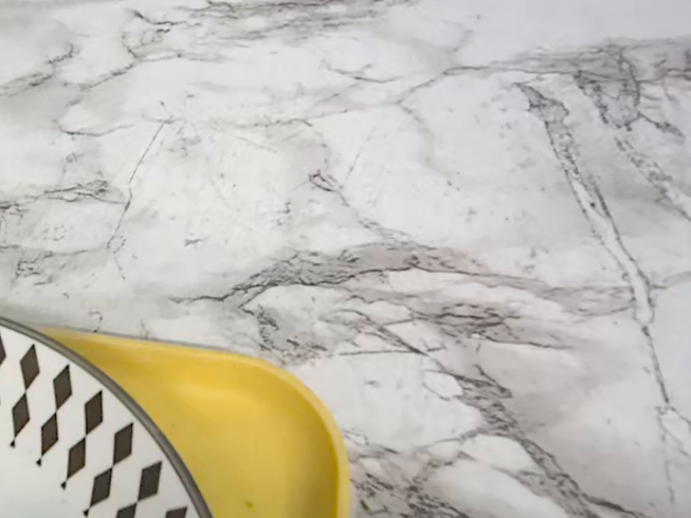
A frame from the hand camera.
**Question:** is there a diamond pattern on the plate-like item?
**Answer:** Yes, dark diamonds run around its rim.

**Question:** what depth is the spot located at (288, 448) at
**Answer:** 20.4 cm.

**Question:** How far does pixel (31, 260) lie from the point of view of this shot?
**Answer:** 23.9 cm.

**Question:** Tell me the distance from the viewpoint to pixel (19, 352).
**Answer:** 17.0 cm.

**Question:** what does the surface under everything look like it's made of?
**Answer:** It looks like white marble with grey veins, or a marble-print covering.

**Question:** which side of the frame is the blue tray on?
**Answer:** The tray-like item is yellow, not blue, and it's at the lower left.

